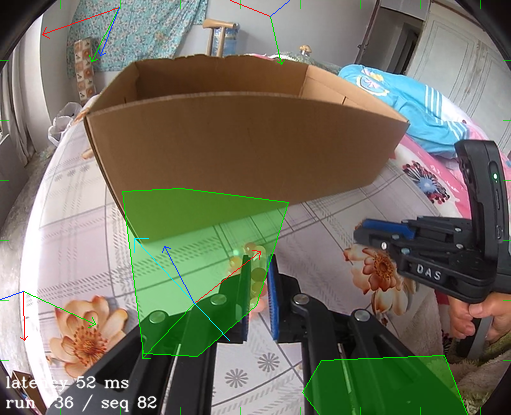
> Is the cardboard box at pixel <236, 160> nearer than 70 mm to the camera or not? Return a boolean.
False
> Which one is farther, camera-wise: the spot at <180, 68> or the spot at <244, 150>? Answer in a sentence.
My answer is the spot at <180, 68>.
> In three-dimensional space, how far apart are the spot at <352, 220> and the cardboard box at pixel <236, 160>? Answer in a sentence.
I get 154 mm.
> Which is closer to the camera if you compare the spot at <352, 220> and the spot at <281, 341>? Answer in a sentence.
It looks like the spot at <281, 341> is nearer.
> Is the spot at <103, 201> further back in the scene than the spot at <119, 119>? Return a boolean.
True
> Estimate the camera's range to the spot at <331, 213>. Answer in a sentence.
I'd estimate 204 mm.
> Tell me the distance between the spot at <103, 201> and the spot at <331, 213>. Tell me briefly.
Around 247 mm, point to point.
